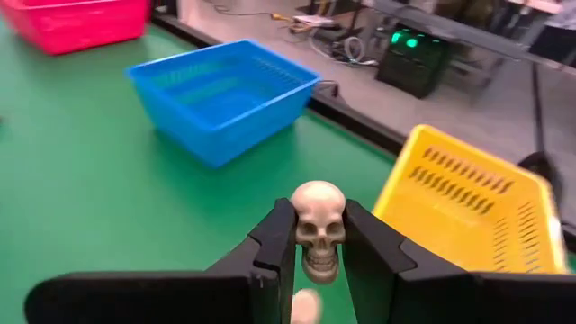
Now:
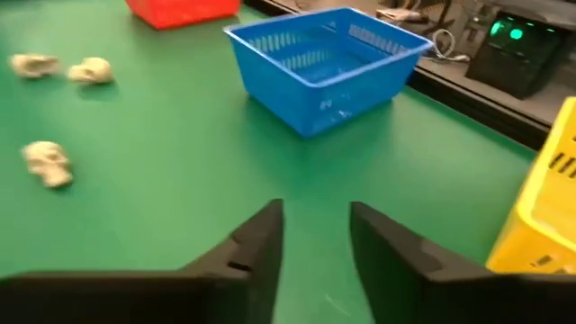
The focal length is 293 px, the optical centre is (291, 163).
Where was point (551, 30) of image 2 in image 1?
[436, 41]
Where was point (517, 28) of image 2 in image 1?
[412, 38]
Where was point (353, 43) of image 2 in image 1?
[257, 72]
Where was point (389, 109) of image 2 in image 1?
[291, 132]
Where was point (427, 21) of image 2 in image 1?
[339, 28]
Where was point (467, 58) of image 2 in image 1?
[376, 63]
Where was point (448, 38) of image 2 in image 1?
[358, 45]
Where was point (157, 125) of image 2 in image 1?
[60, 167]
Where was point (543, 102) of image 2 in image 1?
[436, 101]
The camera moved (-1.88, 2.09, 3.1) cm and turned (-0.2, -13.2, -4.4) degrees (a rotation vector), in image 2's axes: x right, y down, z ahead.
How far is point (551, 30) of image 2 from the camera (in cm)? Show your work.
Same point in image 1: (436, 41)
Lens distortion: small
With the camera's turn undone = (436, 41) rotated by (0.2, 13.2, 4.4) degrees = (544, 36)
Disparity in x = 544 − 551 = -7 px, too small to triangulate
Depth by eye ≈ 180.5 cm
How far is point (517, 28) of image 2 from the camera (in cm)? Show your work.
Same point in image 1: (412, 38)
Lens distortion: small
With the camera's turn undone = (412, 38) rotated by (0.2, 13.2, 4.4) degrees = (513, 33)
Disparity in y = 33 − 28 = 5 px, too small to triangulate
Depth by eye ≈ 192.3 cm
